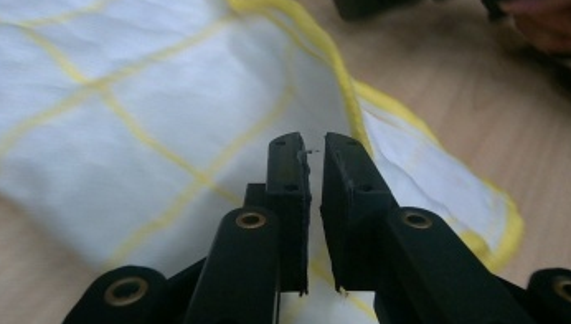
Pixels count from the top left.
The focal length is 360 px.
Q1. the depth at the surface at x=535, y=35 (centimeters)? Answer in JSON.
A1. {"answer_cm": 19.0}

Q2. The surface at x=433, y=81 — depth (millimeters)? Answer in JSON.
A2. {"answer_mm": 189}

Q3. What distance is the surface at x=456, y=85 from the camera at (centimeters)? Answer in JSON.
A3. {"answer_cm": 19.2}

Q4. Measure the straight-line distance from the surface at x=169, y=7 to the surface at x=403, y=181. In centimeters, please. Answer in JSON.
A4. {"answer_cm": 12.9}

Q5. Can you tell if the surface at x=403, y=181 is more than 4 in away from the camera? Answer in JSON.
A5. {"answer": true}

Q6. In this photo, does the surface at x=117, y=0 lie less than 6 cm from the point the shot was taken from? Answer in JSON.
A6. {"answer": false}

